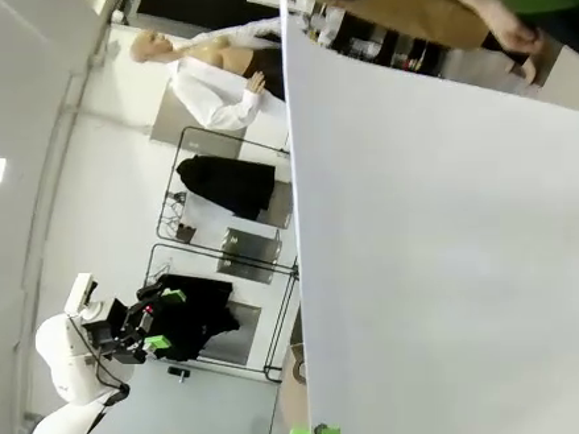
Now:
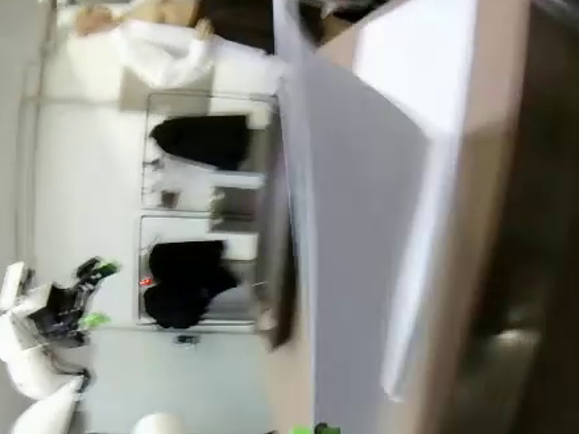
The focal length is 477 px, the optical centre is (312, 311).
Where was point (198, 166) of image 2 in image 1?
[218, 207]
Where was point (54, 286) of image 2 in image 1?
[117, 302]
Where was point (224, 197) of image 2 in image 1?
[238, 241]
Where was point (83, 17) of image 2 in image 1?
[145, 43]
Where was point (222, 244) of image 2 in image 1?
[230, 286]
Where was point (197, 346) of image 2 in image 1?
[187, 380]
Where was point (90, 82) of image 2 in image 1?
[129, 104]
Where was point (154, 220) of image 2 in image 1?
[167, 251]
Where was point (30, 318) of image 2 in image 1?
[85, 327]
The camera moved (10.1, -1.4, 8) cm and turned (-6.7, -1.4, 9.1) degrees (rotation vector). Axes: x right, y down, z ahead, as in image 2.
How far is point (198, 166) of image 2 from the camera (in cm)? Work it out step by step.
In image 1: (218, 207)
Lens distortion: too large to triangulate
Depth by eye ~ 446.0 cm
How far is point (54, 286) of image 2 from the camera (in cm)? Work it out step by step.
In image 1: (117, 302)
Lens distortion: too large to triangulate
Depth by eye ~ 69.8 cm
